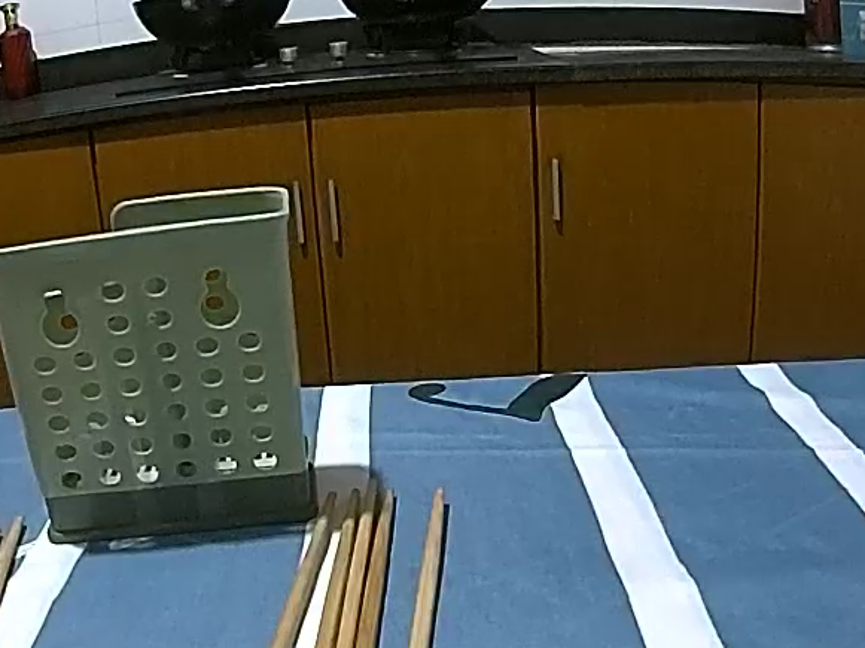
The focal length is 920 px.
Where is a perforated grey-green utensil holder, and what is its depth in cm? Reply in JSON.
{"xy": [148, 338], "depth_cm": 38.4}
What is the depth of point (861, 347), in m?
1.669
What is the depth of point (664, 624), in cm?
33.4
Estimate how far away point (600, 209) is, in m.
1.564
